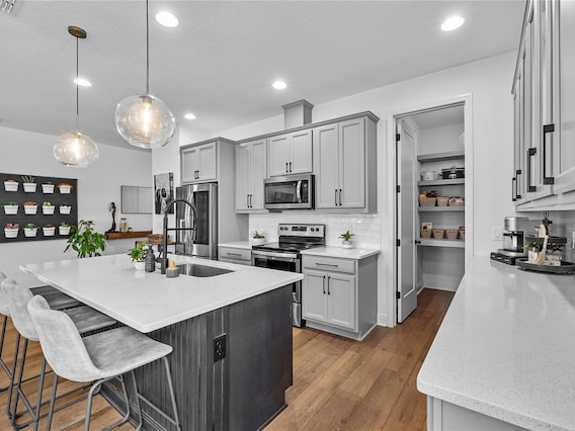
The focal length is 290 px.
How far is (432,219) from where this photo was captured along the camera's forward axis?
496 cm

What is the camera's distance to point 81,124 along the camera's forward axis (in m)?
5.00

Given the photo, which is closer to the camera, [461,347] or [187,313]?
[461,347]

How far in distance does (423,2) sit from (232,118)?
317cm

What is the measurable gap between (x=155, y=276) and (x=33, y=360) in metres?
1.85

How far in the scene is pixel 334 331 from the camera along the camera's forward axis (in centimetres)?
321

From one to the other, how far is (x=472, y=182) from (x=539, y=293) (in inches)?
67.5

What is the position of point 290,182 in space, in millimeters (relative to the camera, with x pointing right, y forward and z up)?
(41, 3839, 437)

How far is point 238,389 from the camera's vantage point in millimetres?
1642

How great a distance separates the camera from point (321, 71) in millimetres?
3093

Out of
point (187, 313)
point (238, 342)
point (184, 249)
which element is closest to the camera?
point (187, 313)

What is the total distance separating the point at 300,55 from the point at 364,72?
78cm

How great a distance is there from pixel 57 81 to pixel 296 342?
13.1 feet

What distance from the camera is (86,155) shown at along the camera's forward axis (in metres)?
2.91

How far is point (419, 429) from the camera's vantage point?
178 centimetres

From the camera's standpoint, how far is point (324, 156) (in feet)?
11.6

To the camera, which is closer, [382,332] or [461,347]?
[461,347]

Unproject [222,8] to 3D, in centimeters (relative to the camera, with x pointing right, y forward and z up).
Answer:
(-49, 219, 155)

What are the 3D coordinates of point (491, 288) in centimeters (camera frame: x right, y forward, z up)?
(111, 153, -40)

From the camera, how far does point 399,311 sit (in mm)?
3391

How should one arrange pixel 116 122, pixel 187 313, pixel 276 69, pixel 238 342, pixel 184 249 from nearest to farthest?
pixel 187 313, pixel 238 342, pixel 116 122, pixel 276 69, pixel 184 249

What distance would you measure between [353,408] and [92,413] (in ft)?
5.82

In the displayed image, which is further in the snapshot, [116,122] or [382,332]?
[382,332]
